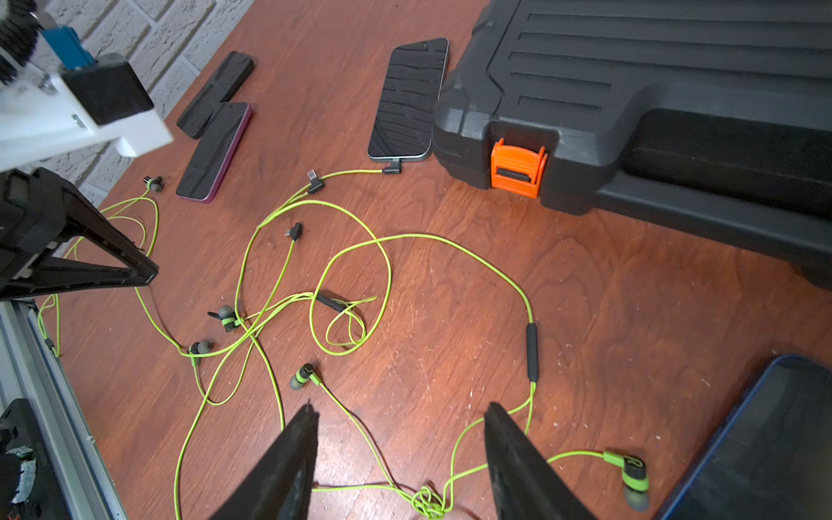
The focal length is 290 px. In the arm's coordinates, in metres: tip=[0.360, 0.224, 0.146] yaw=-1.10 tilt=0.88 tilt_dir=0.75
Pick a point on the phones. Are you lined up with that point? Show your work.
Phones: pixel (407, 99)
Spot straight below the gripper: (460, 397)
Error right in the image ≈ -0.036 m
Error up in the image ≈ 0.271 m
Image right, in the arm's axes = (cos(yaw), sin(yaw)) = (cos(-1.10), sin(-1.10)) = (0.454, -0.891)
Image up, in the arm's axes = (-sin(yaw), cos(yaw)) = (0.891, 0.454)
Move = error right * image right + error up * image up = -0.036 * (0.454, -0.891) + 0.271 * (0.891, 0.454) = (0.225, 0.155) m
New position = tip + move = (0.360, 0.224) + (0.225, 0.155) = (0.585, 0.379) m
Distance to move = sqrt(0.225^2 + 0.155^2) = 0.273 m
Lined up (within 0.02 m)? 0.273 >= 0.02, so no
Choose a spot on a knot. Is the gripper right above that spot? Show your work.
Knot: pixel (426, 500)
Spot straight below the gripper: (460, 397)
Error right in the image ≈ -0.025 m
Error up in the image ≈ -0.059 m
Image right, in the arm's axes = (cos(yaw), sin(yaw)) = (cos(-1.10), sin(-1.10)) = (0.454, -0.891)
Image up, in the arm's axes = (-sin(yaw), cos(yaw)) = (0.891, 0.454)
Move = error right * image right + error up * image up = -0.025 * (0.454, -0.891) + (-0.059) * (0.891, 0.454) = (-0.064, -0.005) m
New position = tip + move = (0.360, 0.224) + (-0.064, -0.005) = (0.296, 0.219) m
Distance to move = sqrt((-0.064)^2 + (-0.005)^2) = 0.064 m
Lined up (within 0.02 m)? 0.064 >= 0.02, so no
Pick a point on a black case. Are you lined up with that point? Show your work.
Black case: pixel (652, 90)
Spot straight below the gripper: (460, 397)
Error right in the image ≈ 0.126 m
Error up in the image ≈ 0.151 m
Image right, in the arm's axes = (cos(yaw), sin(yaw)) = (cos(-1.10), sin(-1.10)) = (0.454, -0.891)
Image up, in the arm's axes = (-sin(yaw), cos(yaw)) = (0.891, 0.454)
Move = error right * image right + error up * image up = 0.126 * (0.454, -0.891) + 0.151 * (0.891, 0.454) = (0.192, -0.044) m
New position = tip + move = (0.360, 0.224) + (0.192, -0.044) = (0.552, 0.180) m
Distance to move = sqrt(0.192^2 + (-0.044)^2) = 0.197 m
Lined up (within 0.02 m)? 0.197 >= 0.02, so no
